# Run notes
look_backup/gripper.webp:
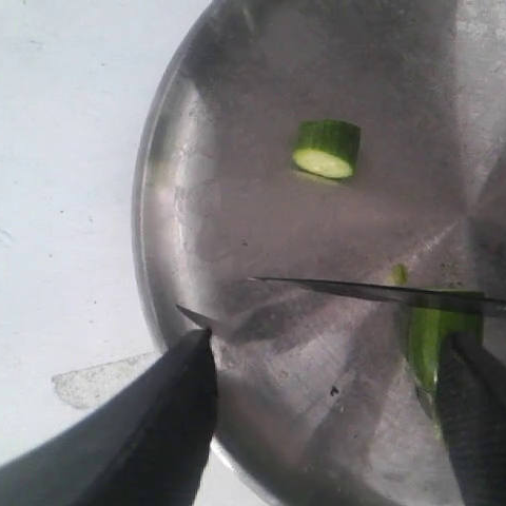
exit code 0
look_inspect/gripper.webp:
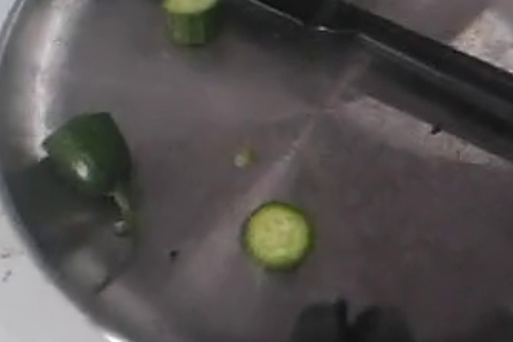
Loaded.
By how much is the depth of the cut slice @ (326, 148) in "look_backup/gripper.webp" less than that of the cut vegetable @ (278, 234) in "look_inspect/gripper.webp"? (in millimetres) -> 178
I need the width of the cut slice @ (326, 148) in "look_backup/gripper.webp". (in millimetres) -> 21
